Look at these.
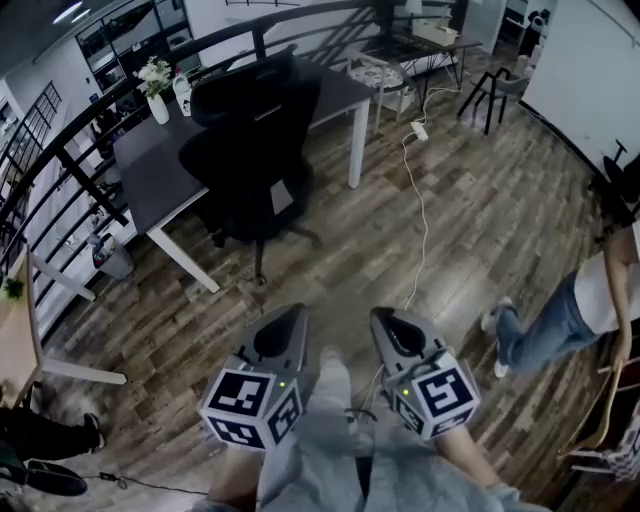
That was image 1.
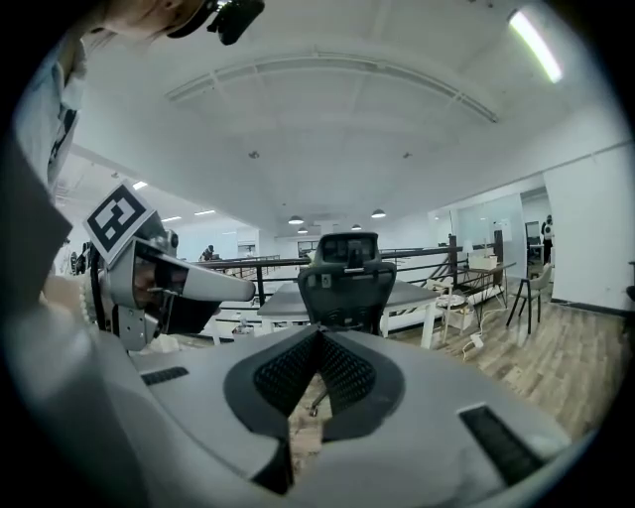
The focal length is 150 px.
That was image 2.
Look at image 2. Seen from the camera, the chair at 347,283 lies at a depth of 717 millimeters.
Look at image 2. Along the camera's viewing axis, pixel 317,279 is 692 millimeters out.
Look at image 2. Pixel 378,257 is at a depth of 731 millimeters.
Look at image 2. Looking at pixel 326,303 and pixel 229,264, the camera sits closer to pixel 326,303.
